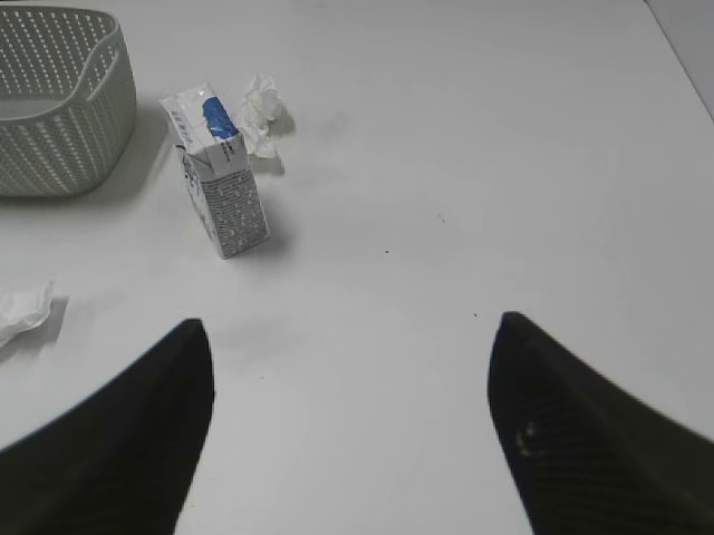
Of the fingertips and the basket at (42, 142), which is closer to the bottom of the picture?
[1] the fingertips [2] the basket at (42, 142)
[1]
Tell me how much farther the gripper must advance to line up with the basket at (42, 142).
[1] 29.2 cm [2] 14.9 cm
[1]
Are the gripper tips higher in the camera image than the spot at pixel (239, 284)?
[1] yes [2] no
[2]
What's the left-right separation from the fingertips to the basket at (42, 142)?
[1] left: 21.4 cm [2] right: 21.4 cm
[1]
